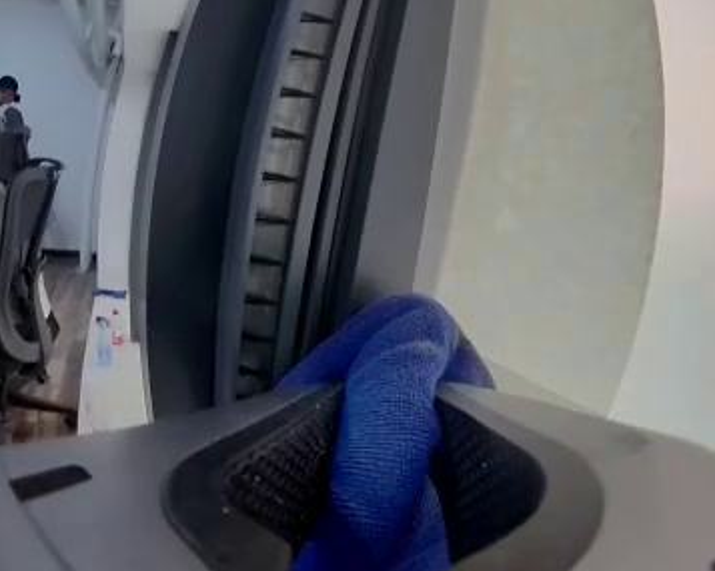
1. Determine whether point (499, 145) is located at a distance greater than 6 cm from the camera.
Yes
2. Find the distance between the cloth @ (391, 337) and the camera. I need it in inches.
4.1 in or so.
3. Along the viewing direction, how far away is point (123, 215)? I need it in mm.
About 2078 mm.
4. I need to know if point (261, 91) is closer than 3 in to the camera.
No
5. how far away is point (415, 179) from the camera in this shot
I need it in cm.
11.3 cm.
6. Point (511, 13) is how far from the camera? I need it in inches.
Looks like 3.7 in.
